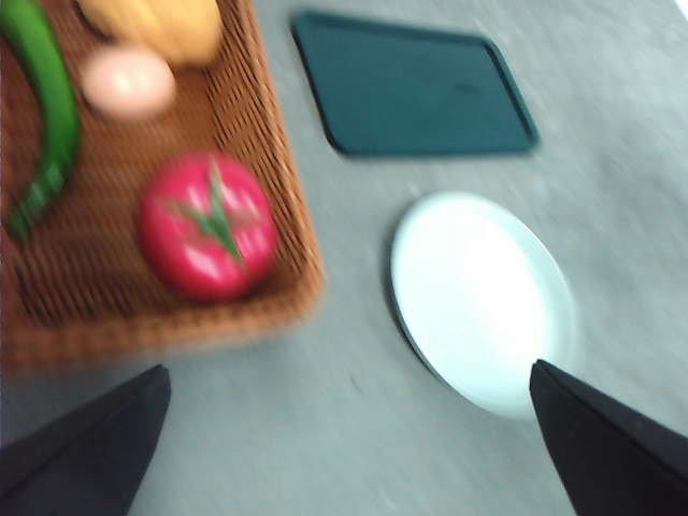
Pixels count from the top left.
camera range to the peach fruit located at (128, 81): 32.2 cm
proximity winner the tomato located at (205, 223) vs the surface at (309, 458): the tomato located at (205, 223)
the surface at (301, 103) range from camera: 43.8 cm
the green pepper located at (48, 119) z-depth: 29.9 cm
farther target (the surface at (670, 261), the yellow fruit located at (156, 25)): the surface at (670, 261)
